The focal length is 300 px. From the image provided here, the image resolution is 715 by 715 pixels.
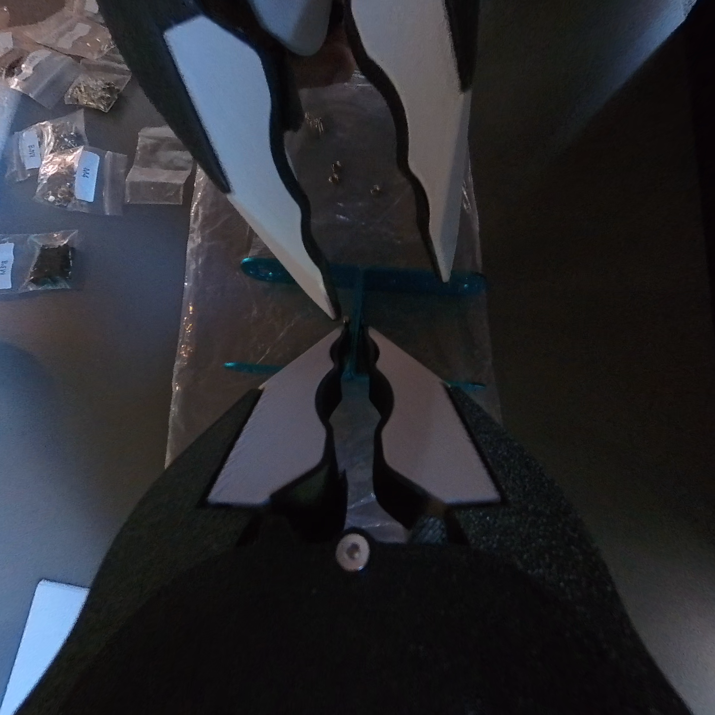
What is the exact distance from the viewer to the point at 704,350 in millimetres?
156

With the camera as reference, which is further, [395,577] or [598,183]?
[598,183]

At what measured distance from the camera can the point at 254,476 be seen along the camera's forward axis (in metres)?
0.07

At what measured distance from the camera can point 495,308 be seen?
16.7 cm

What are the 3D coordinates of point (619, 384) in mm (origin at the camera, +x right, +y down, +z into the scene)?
(135, 14, 155)

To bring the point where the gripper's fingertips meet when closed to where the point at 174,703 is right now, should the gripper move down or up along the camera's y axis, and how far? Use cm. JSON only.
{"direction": "down", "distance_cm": 5.7}

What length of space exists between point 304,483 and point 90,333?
18.8 cm

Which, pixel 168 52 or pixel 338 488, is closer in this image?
pixel 168 52

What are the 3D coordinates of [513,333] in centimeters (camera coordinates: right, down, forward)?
(8.5, -1.3, 16.3)

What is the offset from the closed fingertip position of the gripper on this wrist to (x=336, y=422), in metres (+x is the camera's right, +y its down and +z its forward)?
(-0.011, 0.049, 0.007)

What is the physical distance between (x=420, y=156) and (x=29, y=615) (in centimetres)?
27.4

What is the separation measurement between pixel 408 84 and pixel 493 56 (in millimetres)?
176

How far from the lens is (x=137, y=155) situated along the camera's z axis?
0.20 m

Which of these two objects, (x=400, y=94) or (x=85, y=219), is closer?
(x=400, y=94)

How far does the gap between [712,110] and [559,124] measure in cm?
7.9

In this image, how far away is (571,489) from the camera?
147mm

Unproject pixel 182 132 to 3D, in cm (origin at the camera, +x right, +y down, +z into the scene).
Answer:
(-5.5, -7.1, 9.5)

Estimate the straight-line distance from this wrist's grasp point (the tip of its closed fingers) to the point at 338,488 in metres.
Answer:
0.08

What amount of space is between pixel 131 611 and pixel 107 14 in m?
0.14

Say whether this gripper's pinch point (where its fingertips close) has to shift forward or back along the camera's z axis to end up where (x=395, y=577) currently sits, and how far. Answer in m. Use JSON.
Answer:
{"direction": "back", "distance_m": 0.104}

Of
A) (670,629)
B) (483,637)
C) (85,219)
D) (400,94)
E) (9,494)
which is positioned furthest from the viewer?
(85,219)

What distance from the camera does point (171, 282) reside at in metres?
0.18

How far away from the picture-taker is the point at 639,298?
163 mm

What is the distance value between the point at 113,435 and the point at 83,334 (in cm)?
6.4

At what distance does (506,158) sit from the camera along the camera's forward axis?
0.602 feet

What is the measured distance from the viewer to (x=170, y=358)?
0.17 meters

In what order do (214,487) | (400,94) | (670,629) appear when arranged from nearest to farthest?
(214,487), (400,94), (670,629)
